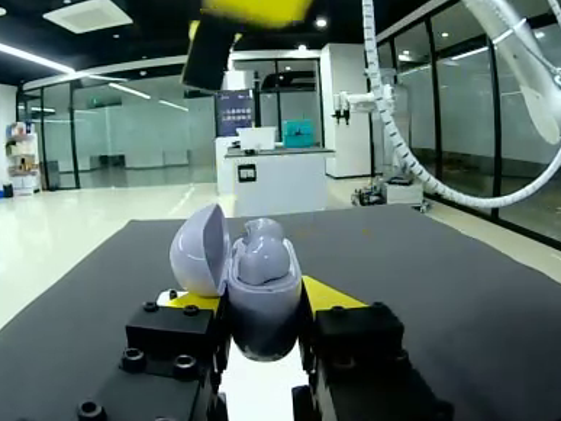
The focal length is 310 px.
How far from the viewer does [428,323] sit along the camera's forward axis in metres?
0.273

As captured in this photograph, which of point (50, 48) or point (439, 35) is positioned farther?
point (50, 48)

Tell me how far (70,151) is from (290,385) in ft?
18.707

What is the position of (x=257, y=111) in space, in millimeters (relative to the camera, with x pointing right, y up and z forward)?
(-358, 1523, 4520)

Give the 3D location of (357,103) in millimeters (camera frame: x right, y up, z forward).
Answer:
(838, 1131, 3080)

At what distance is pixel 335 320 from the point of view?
0.264 feet

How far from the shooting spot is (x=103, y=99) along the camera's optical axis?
170.31 inches

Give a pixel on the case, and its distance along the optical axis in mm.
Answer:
(267, 298), 90 mm

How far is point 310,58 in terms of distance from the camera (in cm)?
445.4

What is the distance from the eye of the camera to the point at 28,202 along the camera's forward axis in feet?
12.381

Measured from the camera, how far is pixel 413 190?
9.642 feet

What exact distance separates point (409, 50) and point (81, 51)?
4903 mm

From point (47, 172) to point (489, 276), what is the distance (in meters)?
6.131

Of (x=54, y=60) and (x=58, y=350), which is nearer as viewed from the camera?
(x=58, y=350)

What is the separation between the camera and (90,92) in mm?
4273

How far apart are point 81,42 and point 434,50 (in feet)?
15.872

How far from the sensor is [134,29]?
10.728ft

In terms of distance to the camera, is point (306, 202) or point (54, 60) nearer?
point (306, 202)
